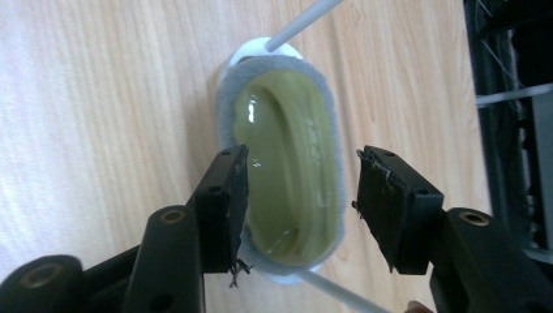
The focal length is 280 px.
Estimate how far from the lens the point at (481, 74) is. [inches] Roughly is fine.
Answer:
72 in
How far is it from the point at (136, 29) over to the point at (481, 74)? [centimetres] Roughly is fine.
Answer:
221 cm
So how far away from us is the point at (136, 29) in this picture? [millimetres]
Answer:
174 mm
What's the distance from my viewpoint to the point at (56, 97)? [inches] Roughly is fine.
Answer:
6 in
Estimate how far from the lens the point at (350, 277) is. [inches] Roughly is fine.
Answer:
10 in
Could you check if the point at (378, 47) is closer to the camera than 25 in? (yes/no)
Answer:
yes
